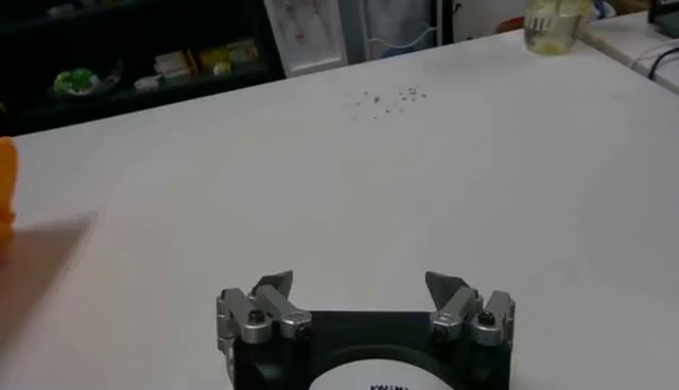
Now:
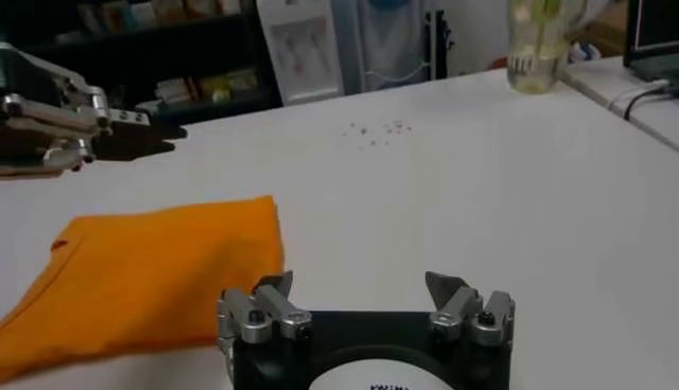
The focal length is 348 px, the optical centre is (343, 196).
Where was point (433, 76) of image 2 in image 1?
[439, 42]
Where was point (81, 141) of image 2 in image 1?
moved
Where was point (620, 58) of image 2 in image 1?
[644, 14]
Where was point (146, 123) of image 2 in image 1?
moved
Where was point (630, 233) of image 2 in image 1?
[657, 196]
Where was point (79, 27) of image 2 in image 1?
[71, 1]
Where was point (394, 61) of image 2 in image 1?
[398, 27]
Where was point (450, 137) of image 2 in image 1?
[466, 103]
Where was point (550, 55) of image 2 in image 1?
[570, 12]
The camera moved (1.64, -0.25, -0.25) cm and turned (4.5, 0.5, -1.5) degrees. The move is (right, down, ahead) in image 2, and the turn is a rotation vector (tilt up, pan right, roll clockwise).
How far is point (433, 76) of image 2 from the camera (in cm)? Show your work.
Match in image 1: (439, 42)
Lens distortion: small
With the camera's turn undone = (439, 42) rotated by (-4.5, -0.5, 1.5) degrees = (436, 76)
Disparity in x = 436 − 433 = 3 px, too small to triangulate
Estimated depth ≈ 163.6 cm
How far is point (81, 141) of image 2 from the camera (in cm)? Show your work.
Match in image 1: it moved, so can't triangulate
Estimated depth ≈ 20.0 cm
